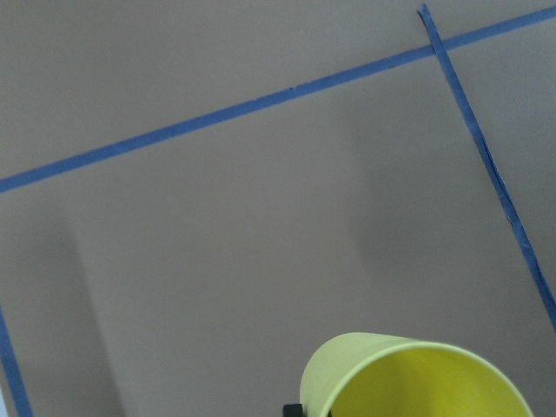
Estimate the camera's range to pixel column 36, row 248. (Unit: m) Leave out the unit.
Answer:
0.30
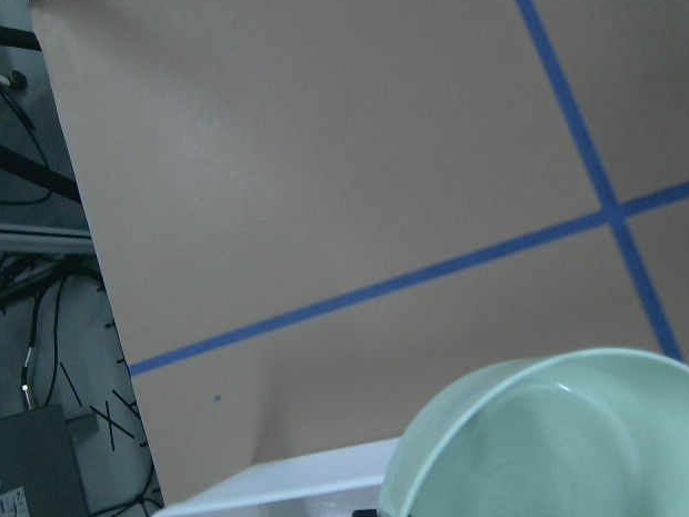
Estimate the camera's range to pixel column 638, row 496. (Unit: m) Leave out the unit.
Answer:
0.20
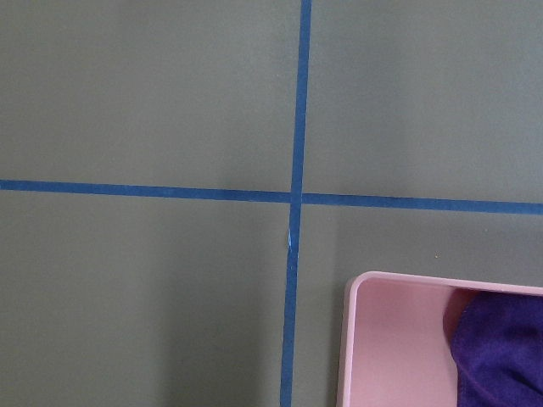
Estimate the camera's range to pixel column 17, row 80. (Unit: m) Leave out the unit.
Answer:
0.40
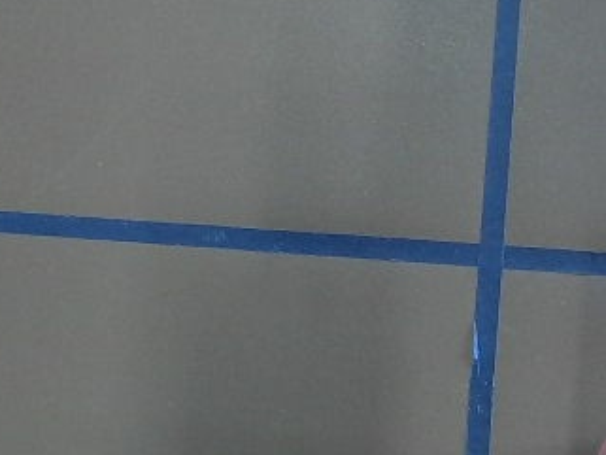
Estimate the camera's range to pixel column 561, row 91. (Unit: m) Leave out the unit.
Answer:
0.38
